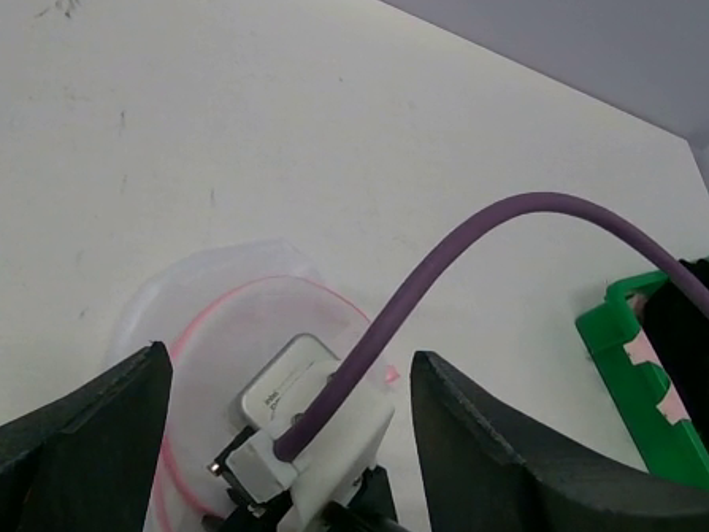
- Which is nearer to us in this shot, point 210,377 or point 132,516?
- Point 132,516.
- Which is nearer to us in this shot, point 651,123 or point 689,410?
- Point 689,410.
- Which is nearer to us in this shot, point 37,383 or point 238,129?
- Point 37,383.
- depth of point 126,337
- Maybe 0.376m.
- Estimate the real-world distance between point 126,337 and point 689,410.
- About 0.501m apart.
